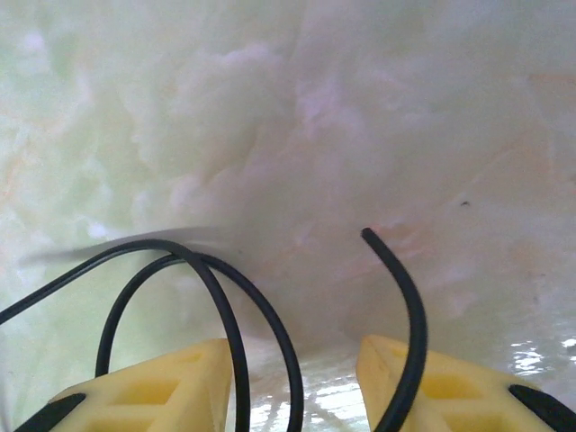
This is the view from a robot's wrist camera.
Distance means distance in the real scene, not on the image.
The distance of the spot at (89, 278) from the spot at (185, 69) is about seven centimetres.
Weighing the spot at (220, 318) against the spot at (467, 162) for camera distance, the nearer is the spot at (467, 162).
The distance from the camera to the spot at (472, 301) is eight centimetres.
